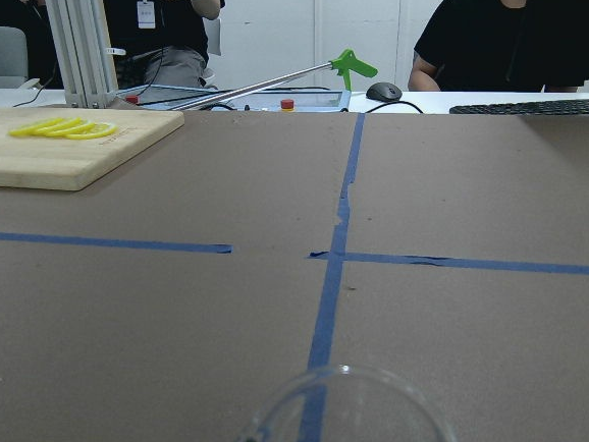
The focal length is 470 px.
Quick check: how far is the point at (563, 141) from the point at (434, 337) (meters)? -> 0.403 meters.
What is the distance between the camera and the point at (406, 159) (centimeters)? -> 48.8 centimeters.
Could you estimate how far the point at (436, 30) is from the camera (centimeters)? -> 152.6 centimeters.
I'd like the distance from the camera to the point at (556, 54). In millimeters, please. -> 663 millimeters.
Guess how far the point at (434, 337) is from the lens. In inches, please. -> 9.4 inches.
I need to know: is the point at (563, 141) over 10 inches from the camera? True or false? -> True.
